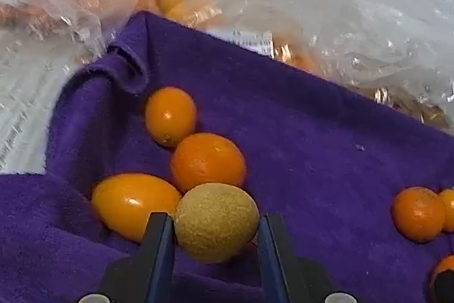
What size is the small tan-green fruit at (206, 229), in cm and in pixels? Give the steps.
Physical size ≈ 2.5 cm
Edges: (185, 251), (245, 191)
Size in the image = sqrt((245 - 185)^2 + (251 - 191)^2) = 85 px
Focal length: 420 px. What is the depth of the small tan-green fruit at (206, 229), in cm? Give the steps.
Distance = focal length * physical size / size in the image = 420 * 2.5 / 85 = 12.4 cm
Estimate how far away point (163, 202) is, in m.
0.179
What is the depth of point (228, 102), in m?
0.308
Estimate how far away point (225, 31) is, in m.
0.335
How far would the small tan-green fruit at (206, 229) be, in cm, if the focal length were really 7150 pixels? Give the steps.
Distance = focal length * physical size / size in the image = 7150 * 2.5 / 85 = 210.3 cm
